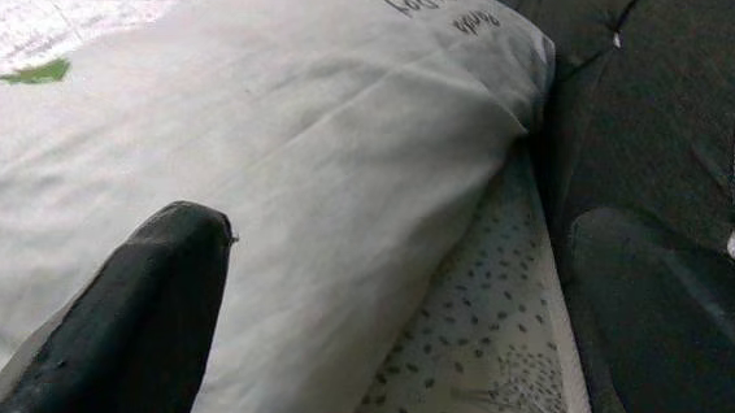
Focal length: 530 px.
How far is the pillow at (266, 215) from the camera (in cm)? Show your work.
Real size: about 25.1 cm
Opposite edges: (43, 83), (416, 305)
Size in the image = sqrt((416 - 43)^2 + (305 - 83)^2) = 434 px
Depth = focal length * real size / size in the image = 530 * 25.1 / 434 = 30.7 cm
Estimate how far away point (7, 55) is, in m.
0.582
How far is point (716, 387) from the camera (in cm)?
6.5
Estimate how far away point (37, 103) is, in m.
0.296
